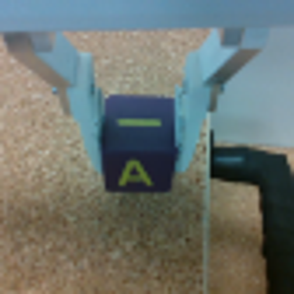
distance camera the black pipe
297 mm
